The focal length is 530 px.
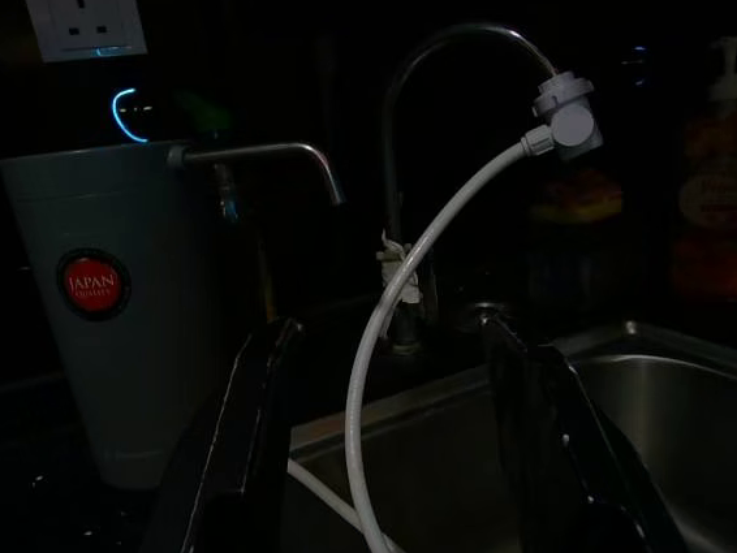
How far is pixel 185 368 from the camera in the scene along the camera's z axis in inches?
14.07

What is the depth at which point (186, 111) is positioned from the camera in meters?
0.424

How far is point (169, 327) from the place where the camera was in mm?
345

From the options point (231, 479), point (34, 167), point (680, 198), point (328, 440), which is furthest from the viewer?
point (680, 198)

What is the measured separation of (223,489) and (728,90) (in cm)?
64.1

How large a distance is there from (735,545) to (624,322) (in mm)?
228

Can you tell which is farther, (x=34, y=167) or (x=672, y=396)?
(x=672, y=396)

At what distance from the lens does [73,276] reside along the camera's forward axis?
317mm

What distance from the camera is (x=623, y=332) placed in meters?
0.594

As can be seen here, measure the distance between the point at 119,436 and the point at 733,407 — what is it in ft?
1.714

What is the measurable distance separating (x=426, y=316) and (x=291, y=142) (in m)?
0.235

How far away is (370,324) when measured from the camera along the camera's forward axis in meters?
0.383

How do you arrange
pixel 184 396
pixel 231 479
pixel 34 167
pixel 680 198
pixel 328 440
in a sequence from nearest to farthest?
pixel 231 479 < pixel 34 167 < pixel 184 396 < pixel 328 440 < pixel 680 198

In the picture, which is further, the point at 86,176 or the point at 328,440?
the point at 328,440

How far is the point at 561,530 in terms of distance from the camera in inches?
2.76

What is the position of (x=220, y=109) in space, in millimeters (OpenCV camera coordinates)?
(-120, -135, 420)

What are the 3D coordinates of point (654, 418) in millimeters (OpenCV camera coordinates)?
(289, 144, 538)

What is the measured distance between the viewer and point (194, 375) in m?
0.363

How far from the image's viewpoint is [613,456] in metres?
0.070

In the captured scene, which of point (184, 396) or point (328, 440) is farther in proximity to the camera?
point (328, 440)

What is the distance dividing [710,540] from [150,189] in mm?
575

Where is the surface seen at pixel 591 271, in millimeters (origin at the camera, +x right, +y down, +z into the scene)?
(244, -6, 580)

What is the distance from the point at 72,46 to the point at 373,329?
0.330m
